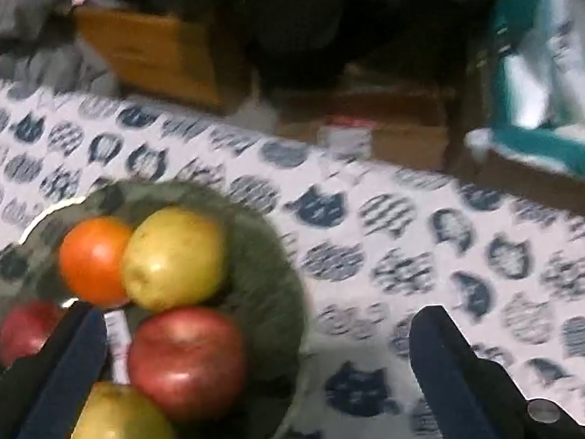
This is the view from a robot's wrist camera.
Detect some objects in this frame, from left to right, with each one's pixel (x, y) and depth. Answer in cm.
- orange fruit: [90, 255], 30.7 cm
- yellow apple: [177, 256], 27.8 cm
- red apple: [191, 362], 24.5 cm
- cardboard box: [408, 127], 69.8 cm

